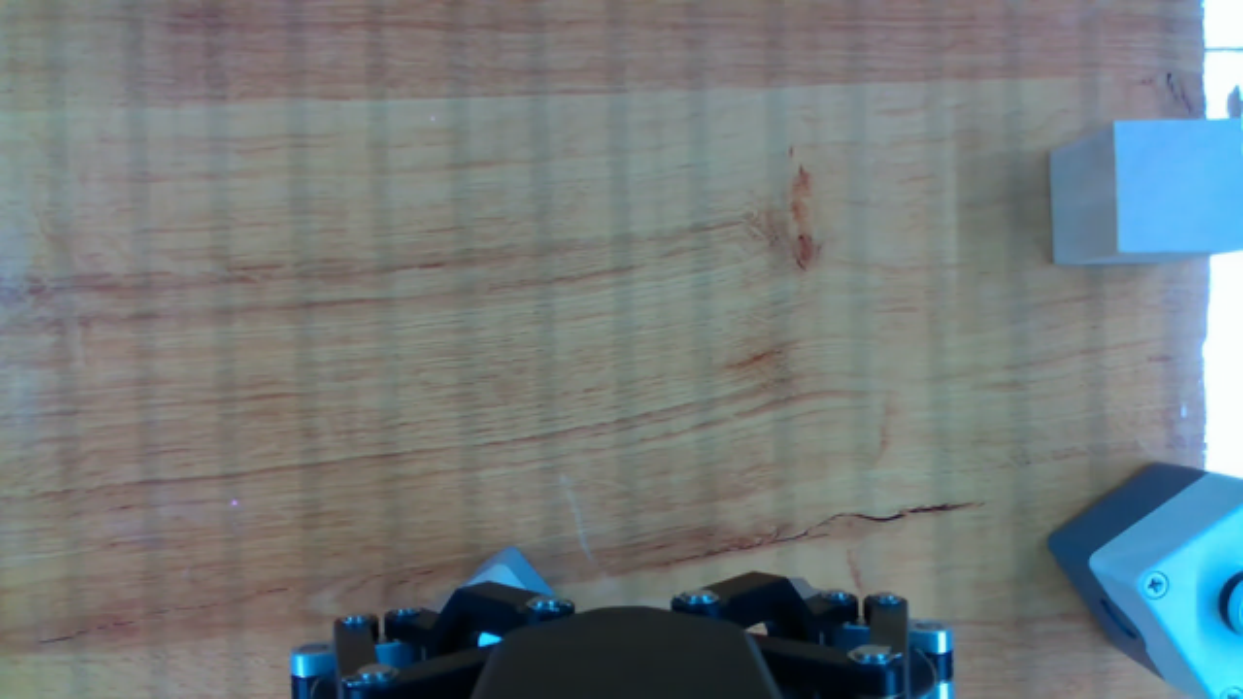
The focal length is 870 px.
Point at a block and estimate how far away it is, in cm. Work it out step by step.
Location: (1146, 181)
Edges: (1146, 121), (1146, 261)
Apparent size = 261 - 121 = 140 px
True size ~ 6.2 cm
Distance from the camera = focal length * true size / apparent size = 870 * 6.2 / 140 = 38.5 cm
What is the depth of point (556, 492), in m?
0.450
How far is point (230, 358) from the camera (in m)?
0.446
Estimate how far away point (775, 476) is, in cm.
45.2
